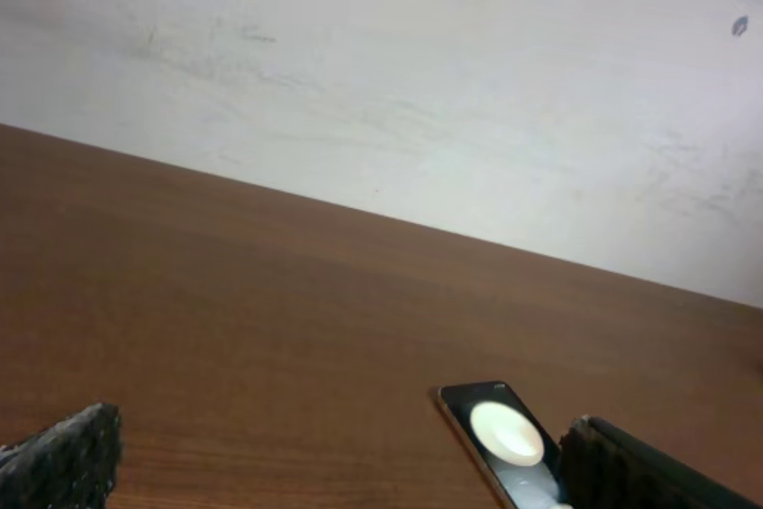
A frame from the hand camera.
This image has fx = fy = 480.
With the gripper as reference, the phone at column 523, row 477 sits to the right.
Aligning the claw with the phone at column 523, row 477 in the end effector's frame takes 11.6 centimeters right and 19.6 centimeters down.
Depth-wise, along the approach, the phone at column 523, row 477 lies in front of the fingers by 15.7 centimeters.
